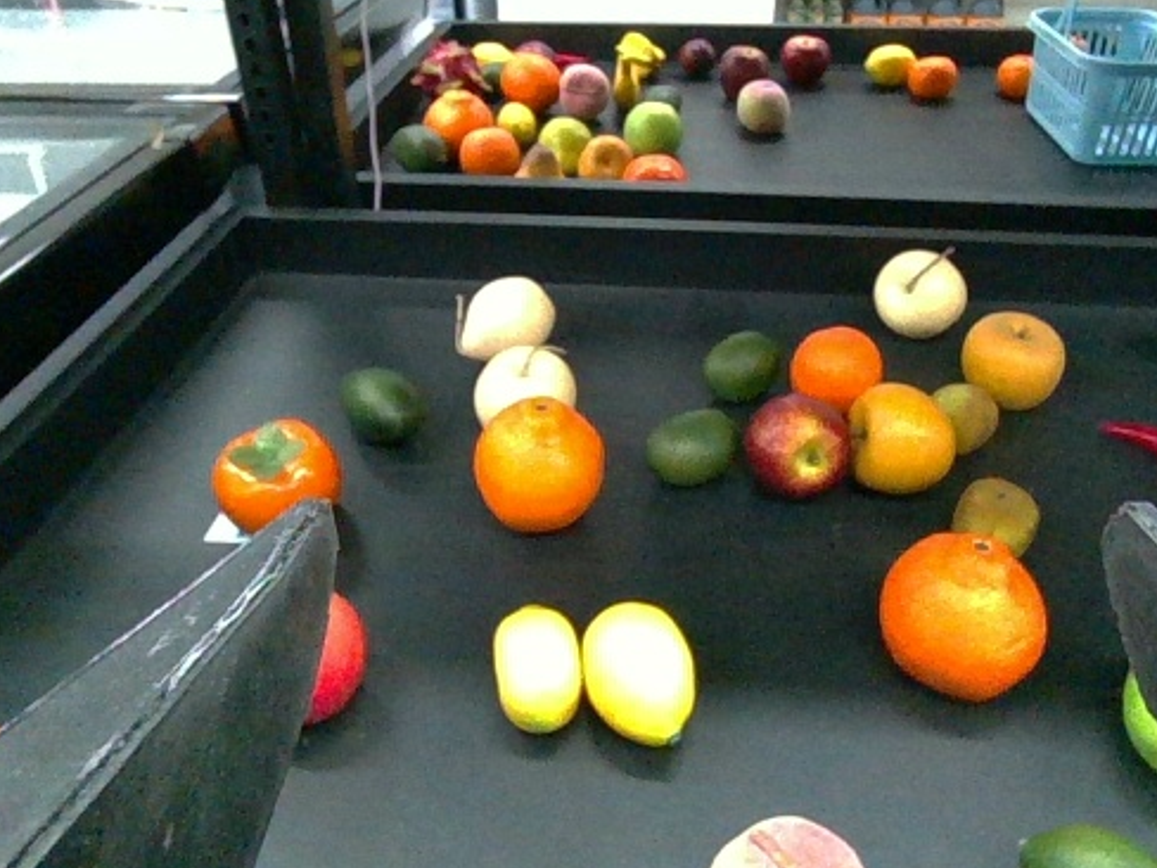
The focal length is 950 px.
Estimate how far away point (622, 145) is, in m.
1.271
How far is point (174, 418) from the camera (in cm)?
83.9
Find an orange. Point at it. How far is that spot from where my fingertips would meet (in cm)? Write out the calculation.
Where the fingertips would meet: pixel (709, 536), depth ~ 10.0 cm
Orange: pixel (959, 603), depth ~ 54.9 cm
Ahead = object depth - fingertip depth = 54.9 - 10.0 = 44.9 cm
Right of the fingertips ~ 18.1 cm
Down from the fingertips ~ 14.1 cm
Straight-line distance = sqrt(ahead**2 + right**2 + down**2) = sqrt(44.9**2 + 18.1**2 + 14.1**2) = 50.4 cm
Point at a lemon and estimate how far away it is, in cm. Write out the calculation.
Location: (638, 658)
Edges: (638, 603), (638, 743)
Apparent size = 743 - 603 = 140 px
Actual size ~ 8.0 cm
Distance from the camera = focal length * actual size / apparent size = 950 * 8.0 / 140 = 54.3 cm
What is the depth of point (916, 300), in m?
0.909
